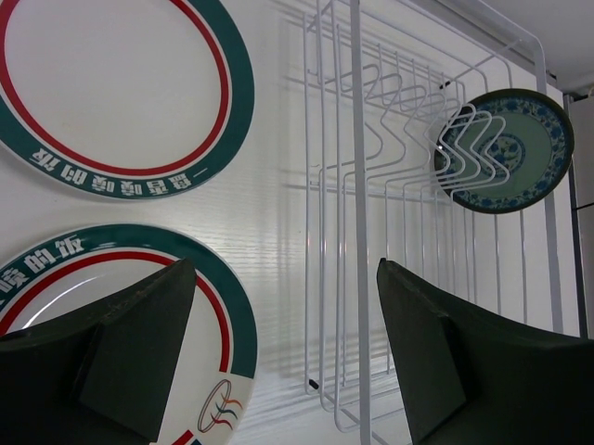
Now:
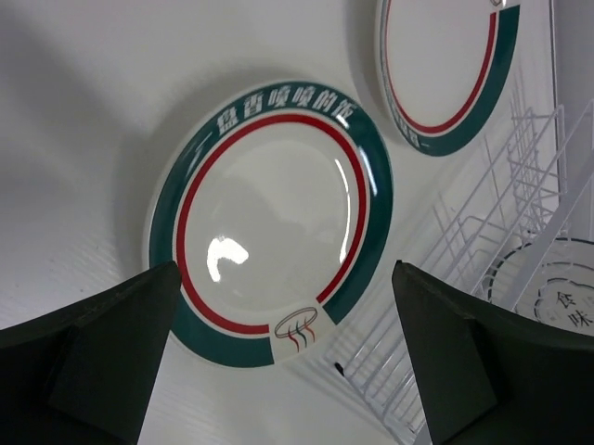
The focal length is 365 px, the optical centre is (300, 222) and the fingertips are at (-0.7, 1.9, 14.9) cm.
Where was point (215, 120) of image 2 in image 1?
out of view
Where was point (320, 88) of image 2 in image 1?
[18, 262]
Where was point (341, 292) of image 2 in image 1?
[237, 348]
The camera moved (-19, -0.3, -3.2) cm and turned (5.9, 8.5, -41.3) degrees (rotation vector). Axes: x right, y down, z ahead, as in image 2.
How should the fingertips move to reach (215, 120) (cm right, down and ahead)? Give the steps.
Match in image 1: out of view, so can't triangulate
Estimated depth ≈ 19.4 cm
Right of the camera = (x - centre x) * depth / focal length = (215 - 300) * 19.4 / 365 = -4.5 cm
Down from the camera = (y - centre y) * depth / focal length = (120 - 222) * 19.4 / 365 = -5.4 cm
Offset = (right, down, depth) - fingertips = (-4.5, -5.4, 19.4) - (-0.7, 1.9, 14.9) = (-3.8, -7.3, 4.5) cm
Would the fingertips close on that exact spot? no
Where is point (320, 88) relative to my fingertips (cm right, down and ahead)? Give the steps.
Match in image 1: (18, 262)
Lens distortion: small
With the camera's turn undone = (18, 262) rotated by (-5.9, -8.5, 41.3) degrees = (-33, 63)
Disparity in x = -33 - 320 = -353 px
Pixels from centre = -33 - 300 = -333 px
Depth = (focal length * move right - pixels from centre * move ahead) / disparity = (365 * (-19) - (-333) * (-3.2)) / (-353) = (-6935 - 1065.6) / (-353) = -8000.6 / (-353) = 22.7 cm
Right of the camera = (x - centre x) * depth / focal length = (320 - 300) * 22.7 / 365 = 1.2 cm
Down from the camera = (y - centre y) * depth / focal length = (88 - 222) * 22.7 / 365 = -8.3 cm
Offset = (right, down, depth) - fingertips = (1.2, -8.3, 22.7) - (-0.7, 1.9, 14.9) = (1.9, -10.2, 7.8) cm
Would the fingertips close on that exact spot? no
